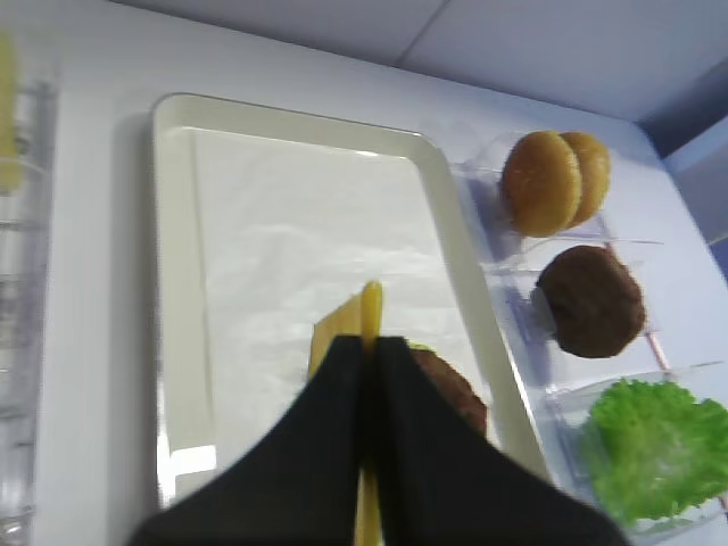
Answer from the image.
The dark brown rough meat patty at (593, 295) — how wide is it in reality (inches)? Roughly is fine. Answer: about 3 in
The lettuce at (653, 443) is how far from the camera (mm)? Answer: about 406 mm
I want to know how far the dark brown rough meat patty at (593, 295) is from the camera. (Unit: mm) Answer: about 442 mm
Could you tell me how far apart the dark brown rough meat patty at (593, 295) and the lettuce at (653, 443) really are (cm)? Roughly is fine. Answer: about 11 cm
